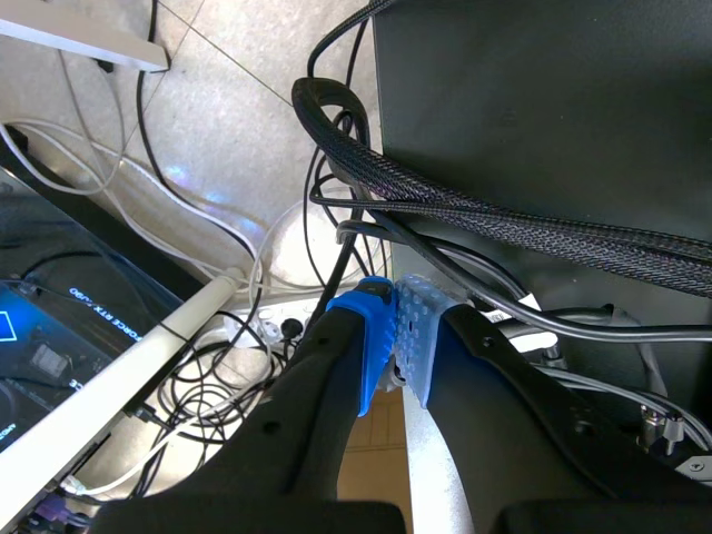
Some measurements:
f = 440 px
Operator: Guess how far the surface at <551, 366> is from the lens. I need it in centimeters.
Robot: 19.5 centimetres.
